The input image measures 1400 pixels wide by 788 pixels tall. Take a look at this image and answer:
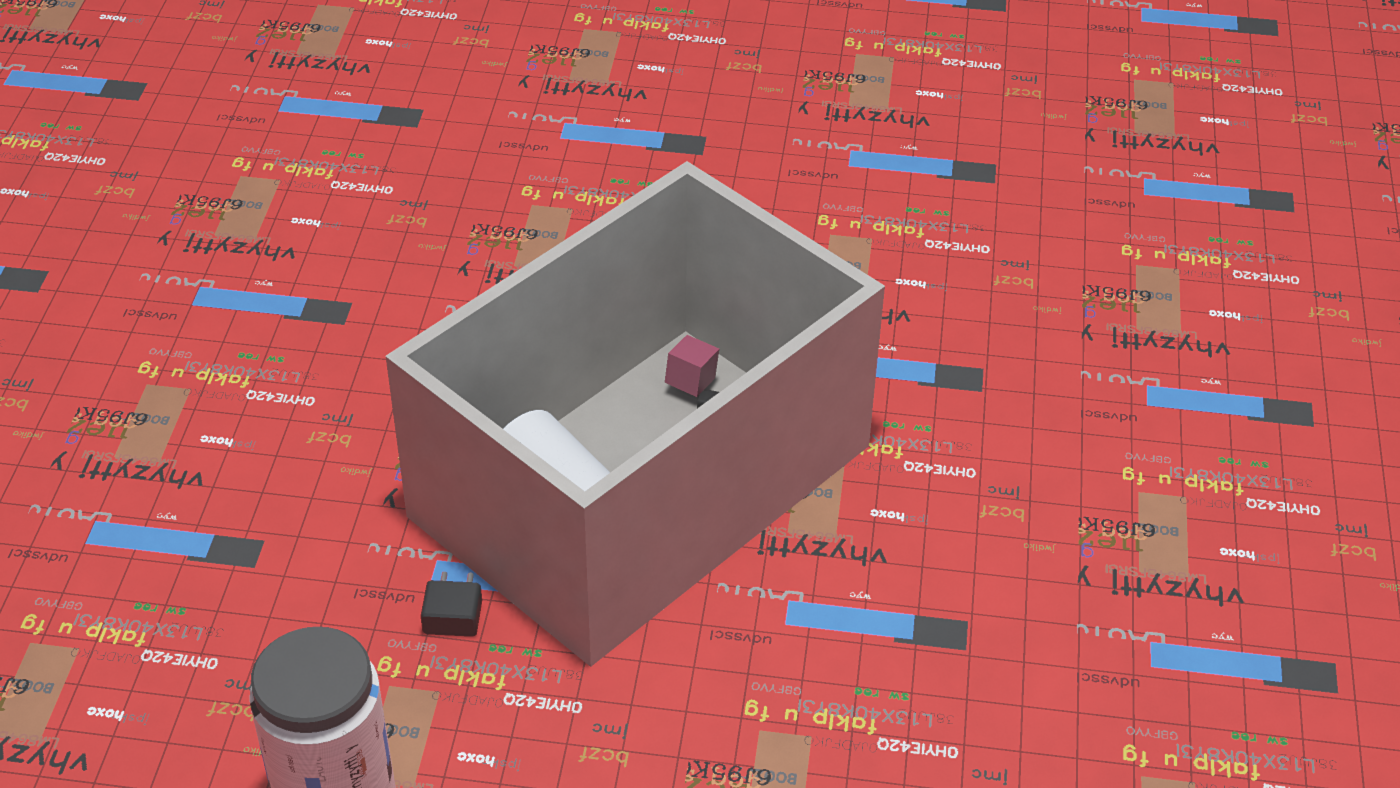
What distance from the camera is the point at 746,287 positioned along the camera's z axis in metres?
1.637

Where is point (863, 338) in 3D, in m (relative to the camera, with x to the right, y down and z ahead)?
(0.119, -0.041, 1.547)

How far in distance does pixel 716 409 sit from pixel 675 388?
0.820ft

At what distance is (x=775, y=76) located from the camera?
77.93 inches

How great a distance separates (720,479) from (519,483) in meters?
0.153

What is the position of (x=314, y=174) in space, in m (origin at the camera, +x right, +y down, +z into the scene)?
(-0.341, -0.194, 1.872)

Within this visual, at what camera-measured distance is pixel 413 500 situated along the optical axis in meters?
1.569

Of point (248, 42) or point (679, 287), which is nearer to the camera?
point (679, 287)

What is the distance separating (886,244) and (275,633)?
2.063 feet

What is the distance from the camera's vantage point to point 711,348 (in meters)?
1.664

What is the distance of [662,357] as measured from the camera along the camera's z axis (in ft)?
5.617

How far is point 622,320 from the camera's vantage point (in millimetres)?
1654

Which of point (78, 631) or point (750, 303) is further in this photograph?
point (750, 303)

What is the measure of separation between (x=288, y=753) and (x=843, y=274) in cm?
52.6

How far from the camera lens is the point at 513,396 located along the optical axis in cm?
159.7

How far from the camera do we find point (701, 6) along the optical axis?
2056mm

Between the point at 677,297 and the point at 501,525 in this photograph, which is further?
the point at 677,297
